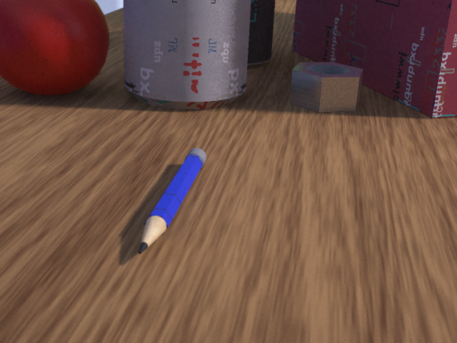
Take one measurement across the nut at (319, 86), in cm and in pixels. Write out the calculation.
True size ~ 3.9 cm
Edge pixels: (291, 84), (360, 90)
Apparent size = sqrt((360 - 291)**2 + (90 - 84)**2) = 69 px
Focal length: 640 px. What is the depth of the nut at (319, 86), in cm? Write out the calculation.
Distance = focal length * true size / apparent size = 640 * 3.9 / 69 = 36.2 cm
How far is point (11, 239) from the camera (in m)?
0.208
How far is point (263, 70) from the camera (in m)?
0.456
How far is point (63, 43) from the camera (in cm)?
33.5
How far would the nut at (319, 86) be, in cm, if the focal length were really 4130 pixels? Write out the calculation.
Distance = focal length * true size / apparent size = 4130 * 3.9 / 69 = 233.4 cm
